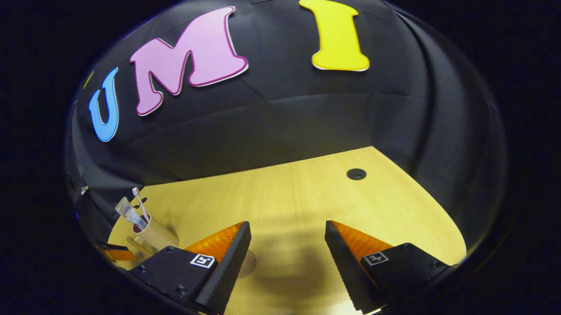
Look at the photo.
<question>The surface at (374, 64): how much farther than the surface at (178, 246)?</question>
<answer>approximately 5.3 centimetres</answer>
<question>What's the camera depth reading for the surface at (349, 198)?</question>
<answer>approximately 27.9 centimetres</answer>
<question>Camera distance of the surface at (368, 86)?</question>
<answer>approximately 32.1 centimetres</answer>
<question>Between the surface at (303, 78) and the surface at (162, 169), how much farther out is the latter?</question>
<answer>approximately 13.6 centimetres</answer>
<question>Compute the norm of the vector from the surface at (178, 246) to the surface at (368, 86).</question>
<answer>approximately 66.0 centimetres</answer>
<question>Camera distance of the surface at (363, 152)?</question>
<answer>approximately 42.7 centimetres</answer>
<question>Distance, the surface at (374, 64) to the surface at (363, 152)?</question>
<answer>approximately 31.1 centimetres</answer>
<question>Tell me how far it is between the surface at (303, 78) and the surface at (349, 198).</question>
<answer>approximately 32.8 centimetres</answer>
